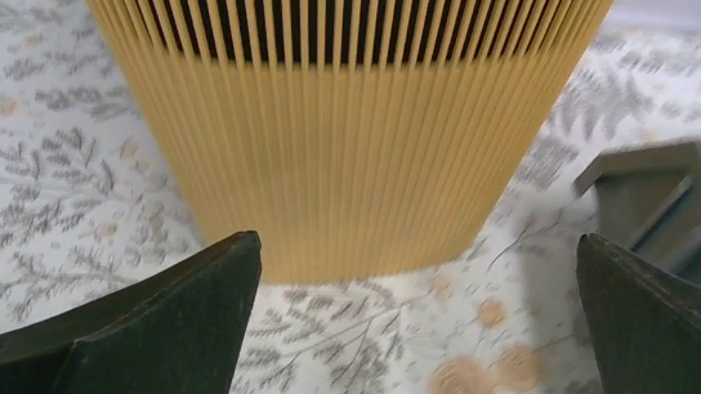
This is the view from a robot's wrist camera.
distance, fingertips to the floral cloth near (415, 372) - 21.0 centimeters
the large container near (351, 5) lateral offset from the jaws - left by 2.3 centimeters
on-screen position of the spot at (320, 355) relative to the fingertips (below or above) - below
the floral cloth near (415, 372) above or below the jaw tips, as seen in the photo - below
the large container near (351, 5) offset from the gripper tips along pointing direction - 7.6 centimeters
